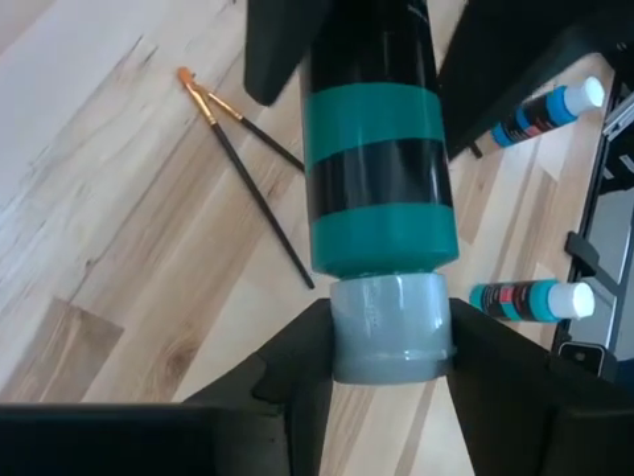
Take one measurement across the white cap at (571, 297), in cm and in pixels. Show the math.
Actual size ≈ 2.5 cm
Opposite edges: (571, 283), (571, 317)
Size in the image = 317 - 283 = 34 px
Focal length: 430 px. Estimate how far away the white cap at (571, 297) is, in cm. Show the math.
Distance = focal length × actual size / size in the image = 430 × 2.5 / 34 = 31.6 cm
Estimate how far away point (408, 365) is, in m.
0.083
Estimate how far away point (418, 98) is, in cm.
9.1
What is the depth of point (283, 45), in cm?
8.6
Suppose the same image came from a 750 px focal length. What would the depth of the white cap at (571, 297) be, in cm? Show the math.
Distance = focal length × actual size / size in the image = 750 × 2.5 / 34 = 55.1 cm
